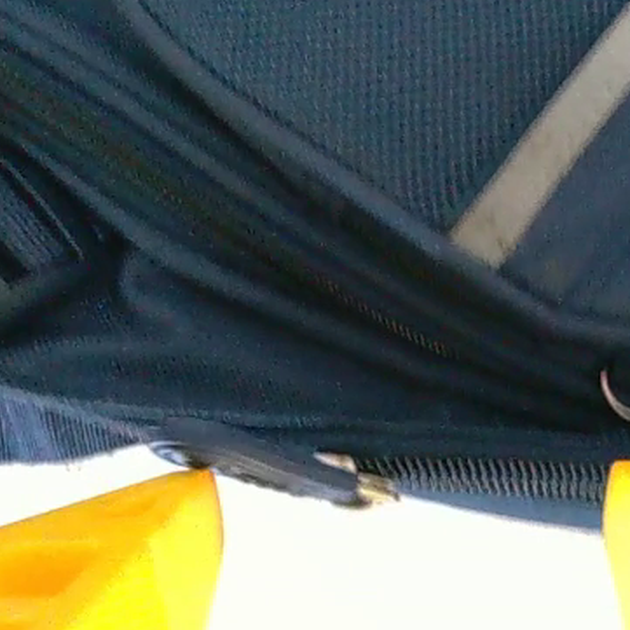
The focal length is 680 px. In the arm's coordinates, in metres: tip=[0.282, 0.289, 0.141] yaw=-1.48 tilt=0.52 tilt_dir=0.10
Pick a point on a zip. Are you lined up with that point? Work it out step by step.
Zip: pixel (456, 472)
Spot straight below the gripper: (415, 453)
Offset right in the image ≈ 0.007 m
Offset up in the image ≈ -0.004 m
Image right, in the arm's axes = (cos(yaw), sin(yaw)) = (cos(-1.48), sin(-1.48)) = (0.091, -0.996)
Image up, in the arm's axes = (-sin(yaw), cos(yaw)) = (0.996, 0.091)
Move = offset right * image right + offset up * image up = 0.007 * (0.091, -0.996) + (-0.004) * (0.996, 0.091) = (-0.003, -0.007) m
New position = tip + move = (0.282, 0.289) + (-0.003, -0.007) = (0.279, 0.282) m
Distance to move = sqrt((-0.003)^2 + (-0.007)^2) = 0.008 m
Lined up (within 0.02 m)? 0.008 < 0.02, so yes
